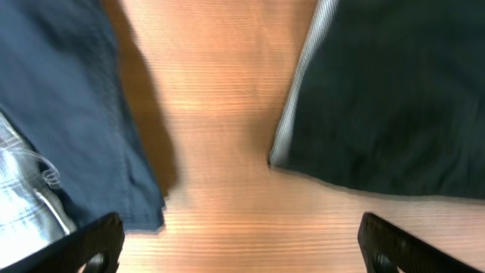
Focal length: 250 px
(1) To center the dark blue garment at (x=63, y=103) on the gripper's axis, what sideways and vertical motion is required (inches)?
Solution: Left: 4.8 inches, up: 0.8 inches.
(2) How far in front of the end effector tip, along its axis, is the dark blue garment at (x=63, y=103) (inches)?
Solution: Approximately 3.5 inches.
